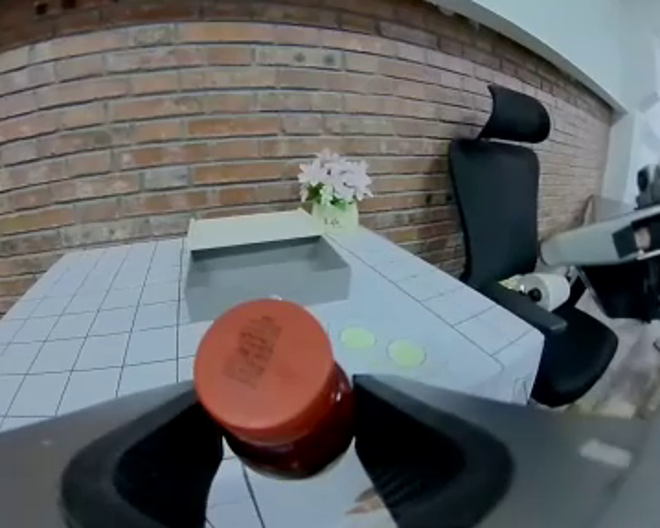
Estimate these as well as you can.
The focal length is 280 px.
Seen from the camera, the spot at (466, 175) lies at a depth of 0.857 m.
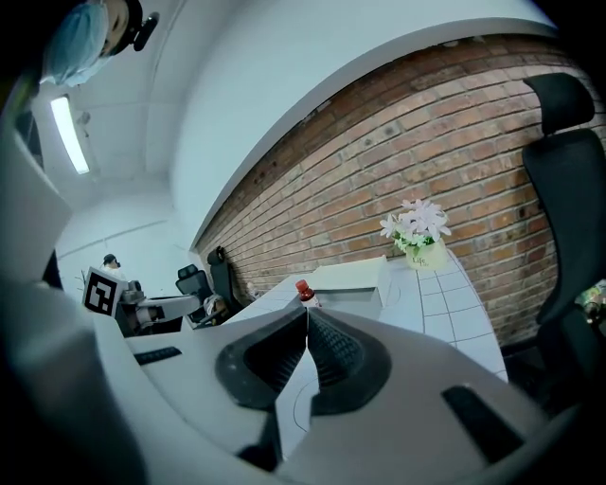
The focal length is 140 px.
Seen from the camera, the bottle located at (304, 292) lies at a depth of 0.375 m.
